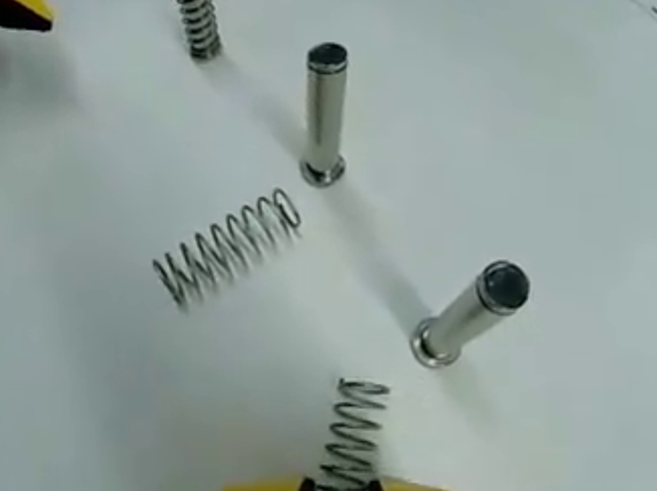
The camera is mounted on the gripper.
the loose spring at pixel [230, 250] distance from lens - 14.9cm.
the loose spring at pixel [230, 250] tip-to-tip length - 5.5cm.
